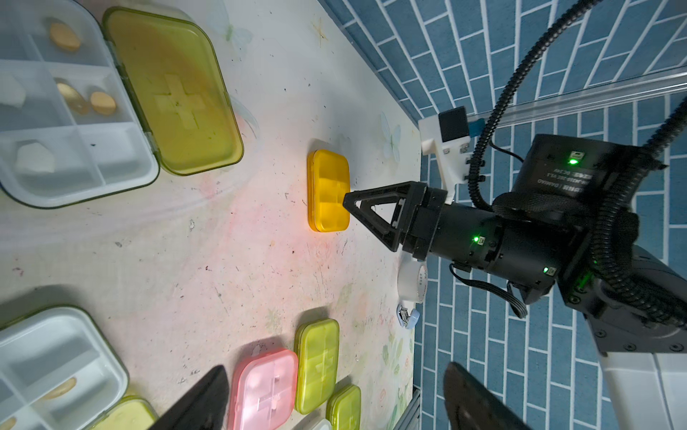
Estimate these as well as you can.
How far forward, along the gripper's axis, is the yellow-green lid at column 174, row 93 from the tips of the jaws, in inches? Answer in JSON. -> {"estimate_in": 5.7}
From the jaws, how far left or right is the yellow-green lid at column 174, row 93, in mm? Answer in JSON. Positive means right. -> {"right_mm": -123}
